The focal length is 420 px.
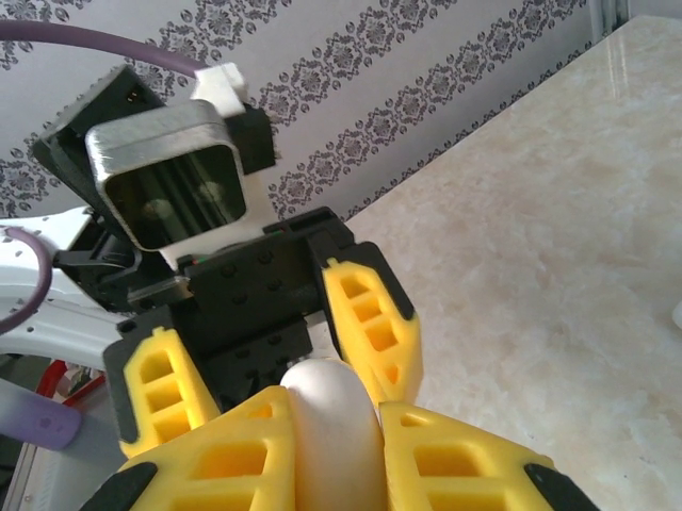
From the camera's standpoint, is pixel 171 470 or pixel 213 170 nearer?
pixel 171 470

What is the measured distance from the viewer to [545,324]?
43.0cm

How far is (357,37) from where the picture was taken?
0.618 meters

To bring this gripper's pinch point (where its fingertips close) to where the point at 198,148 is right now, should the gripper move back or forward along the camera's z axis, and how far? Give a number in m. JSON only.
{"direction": "forward", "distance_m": 0.034}

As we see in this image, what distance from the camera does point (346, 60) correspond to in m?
0.631

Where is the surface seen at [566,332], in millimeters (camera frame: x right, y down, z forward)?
(224, 72, 413)

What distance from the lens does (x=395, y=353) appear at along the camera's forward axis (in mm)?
146

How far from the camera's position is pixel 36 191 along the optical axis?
60.2 centimetres

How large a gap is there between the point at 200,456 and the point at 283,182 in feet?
2.205

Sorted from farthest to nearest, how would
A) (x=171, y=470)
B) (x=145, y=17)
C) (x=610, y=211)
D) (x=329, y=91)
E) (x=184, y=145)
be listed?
1. (x=329, y=91)
2. (x=145, y=17)
3. (x=610, y=211)
4. (x=184, y=145)
5. (x=171, y=470)

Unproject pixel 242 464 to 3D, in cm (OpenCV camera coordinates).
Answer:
(-1.7, 3.5, 7.2)

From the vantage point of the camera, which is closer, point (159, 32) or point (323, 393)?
point (323, 393)

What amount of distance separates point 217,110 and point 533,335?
392mm

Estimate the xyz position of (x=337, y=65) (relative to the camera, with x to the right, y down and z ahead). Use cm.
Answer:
(-0.6, -29.5, 63.2)

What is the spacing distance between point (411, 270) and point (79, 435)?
0.644 meters

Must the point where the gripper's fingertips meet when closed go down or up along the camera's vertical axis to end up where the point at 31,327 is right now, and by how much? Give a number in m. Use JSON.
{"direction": "down", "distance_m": 0.024}

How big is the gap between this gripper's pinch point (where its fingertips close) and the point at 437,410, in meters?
0.373

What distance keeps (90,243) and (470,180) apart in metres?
0.504

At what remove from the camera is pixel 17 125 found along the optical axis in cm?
54.9

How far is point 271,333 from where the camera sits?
0.186m

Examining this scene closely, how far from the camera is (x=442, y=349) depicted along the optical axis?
473mm

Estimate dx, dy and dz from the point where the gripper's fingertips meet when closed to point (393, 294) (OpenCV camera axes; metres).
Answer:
(0.020, -0.022, 0.069)

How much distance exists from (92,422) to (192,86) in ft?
1.944

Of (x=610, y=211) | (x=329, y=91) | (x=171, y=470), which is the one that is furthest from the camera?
(x=329, y=91)

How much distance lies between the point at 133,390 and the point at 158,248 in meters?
0.050

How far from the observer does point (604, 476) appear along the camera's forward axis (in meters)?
0.330

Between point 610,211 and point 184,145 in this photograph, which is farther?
point 610,211
